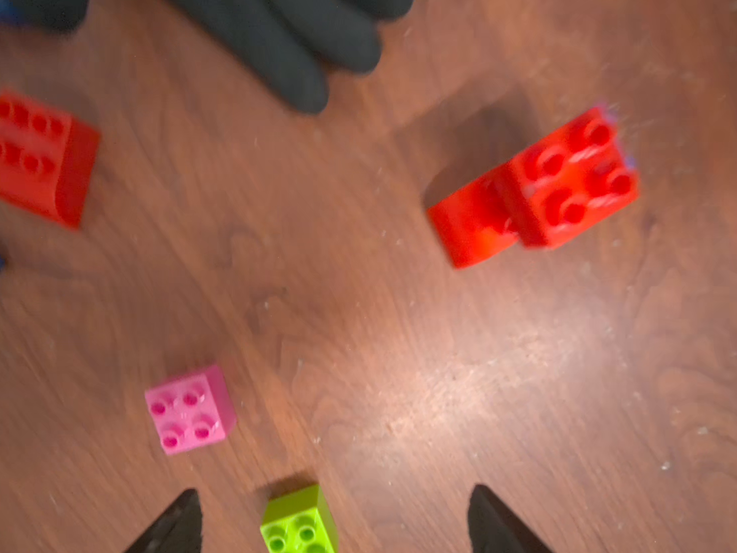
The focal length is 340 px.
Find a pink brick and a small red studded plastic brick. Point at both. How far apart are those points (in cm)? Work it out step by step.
Pink brick: pixel (190, 405), depth ≈ 16.0 cm
Small red studded plastic brick: pixel (40, 146), depth ≈ 14.8 cm
Difference in the image plane ≈ 12.6 cm
Depth difference = 16.0 − 14.8 = 1.2 cm
Distance = √(difference in the image plane² + depth difference²) = √(12.6² + 1.2²) = 12.7 cm
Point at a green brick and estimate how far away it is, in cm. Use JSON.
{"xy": [300, 532], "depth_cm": 17.0}
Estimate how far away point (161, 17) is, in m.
0.16
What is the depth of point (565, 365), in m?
0.18
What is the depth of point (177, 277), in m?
0.17
